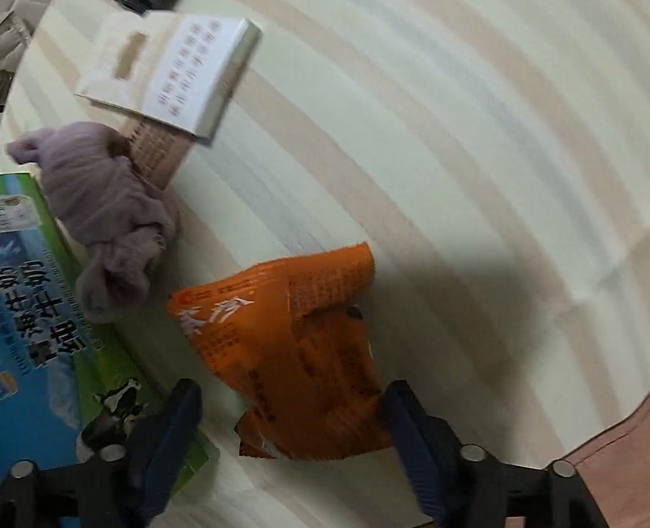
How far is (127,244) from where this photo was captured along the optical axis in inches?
4.64

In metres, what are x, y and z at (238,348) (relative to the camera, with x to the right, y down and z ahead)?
(-0.027, 0.026, 0.100)

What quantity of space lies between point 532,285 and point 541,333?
2.0 centimetres

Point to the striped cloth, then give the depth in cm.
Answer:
[458,146], 10.6 cm

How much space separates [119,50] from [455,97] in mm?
161

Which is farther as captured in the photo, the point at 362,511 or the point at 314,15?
the point at 362,511

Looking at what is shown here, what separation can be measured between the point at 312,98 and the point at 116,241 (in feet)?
0.313

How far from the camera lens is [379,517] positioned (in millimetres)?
143

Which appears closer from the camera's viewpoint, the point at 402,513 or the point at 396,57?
the point at 396,57

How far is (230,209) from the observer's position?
13.3 cm

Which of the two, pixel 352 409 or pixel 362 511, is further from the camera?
pixel 362 511

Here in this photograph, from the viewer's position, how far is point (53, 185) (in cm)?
10.3

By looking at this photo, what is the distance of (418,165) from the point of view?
111 millimetres

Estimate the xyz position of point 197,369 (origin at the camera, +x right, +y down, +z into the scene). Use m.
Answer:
(-0.063, 0.052, 0.152)

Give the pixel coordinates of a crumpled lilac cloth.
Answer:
[108, 223]

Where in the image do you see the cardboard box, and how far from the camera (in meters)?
[16,343], 0.096 meters

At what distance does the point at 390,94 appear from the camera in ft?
0.356

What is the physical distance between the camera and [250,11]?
113mm

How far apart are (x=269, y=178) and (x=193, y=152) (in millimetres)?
39

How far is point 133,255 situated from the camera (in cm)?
11.8

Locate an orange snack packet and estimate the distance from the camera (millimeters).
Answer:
(294, 359), 100 millimeters
